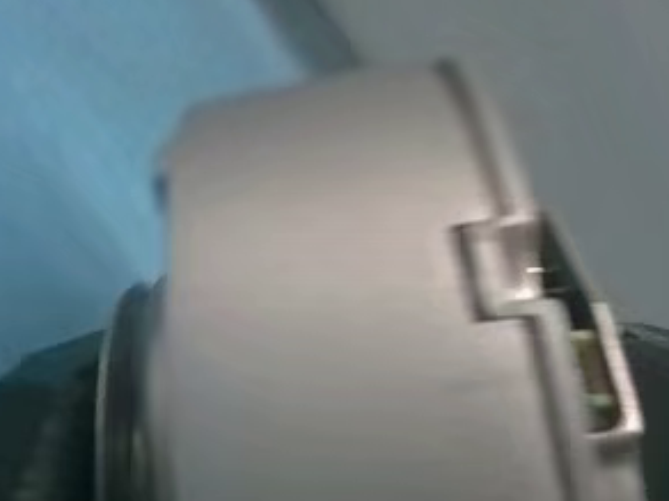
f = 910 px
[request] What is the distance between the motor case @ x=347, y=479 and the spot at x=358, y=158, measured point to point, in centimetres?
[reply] roughly 3.0 centimetres
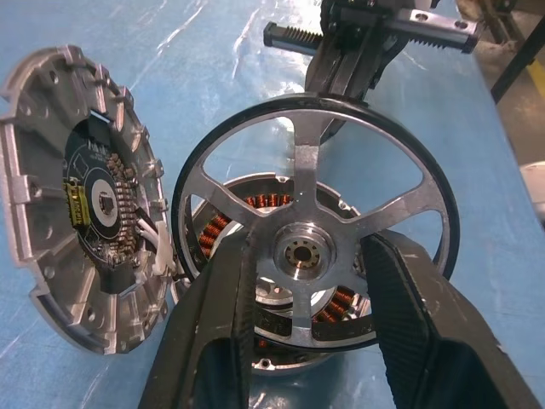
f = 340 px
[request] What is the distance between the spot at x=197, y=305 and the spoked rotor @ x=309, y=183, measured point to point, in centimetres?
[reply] roughly 4.2 centimetres
